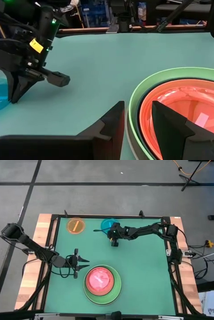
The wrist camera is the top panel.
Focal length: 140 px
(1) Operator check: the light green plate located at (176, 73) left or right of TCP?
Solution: Aligning the TCP with the light green plate located at (176, 73) requires a shift to the right.
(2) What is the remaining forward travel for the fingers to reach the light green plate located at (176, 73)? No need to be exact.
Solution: Along the tool axis, the light green plate located at (176, 73) sits beyond the tool tip by 20 cm.
